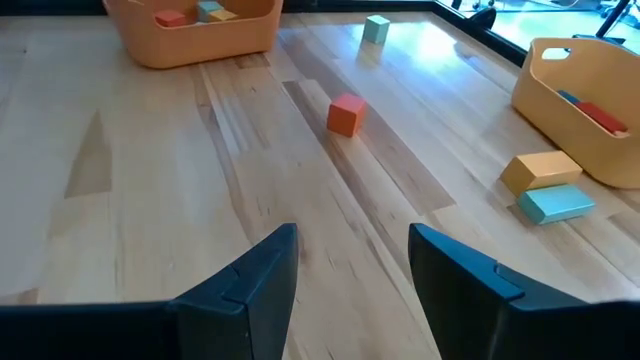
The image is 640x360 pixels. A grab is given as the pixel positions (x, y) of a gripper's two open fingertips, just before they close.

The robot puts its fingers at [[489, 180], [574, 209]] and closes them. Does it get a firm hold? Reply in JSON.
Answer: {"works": false, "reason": "finger_hits_object"}

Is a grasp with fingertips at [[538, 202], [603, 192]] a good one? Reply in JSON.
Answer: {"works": false, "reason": "finger_hits_object"}

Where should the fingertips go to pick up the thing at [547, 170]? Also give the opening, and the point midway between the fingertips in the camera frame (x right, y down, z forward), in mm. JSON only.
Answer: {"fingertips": [[498, 167], [567, 226]], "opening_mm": 79, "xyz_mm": [192, 12, 304]}

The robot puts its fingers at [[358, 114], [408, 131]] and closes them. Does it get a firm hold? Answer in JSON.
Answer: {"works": false, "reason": "finger_hits_object"}

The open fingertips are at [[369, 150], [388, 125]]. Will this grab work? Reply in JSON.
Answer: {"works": false, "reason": "misses"}

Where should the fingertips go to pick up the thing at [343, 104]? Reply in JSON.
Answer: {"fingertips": [[324, 112], [368, 130]]}

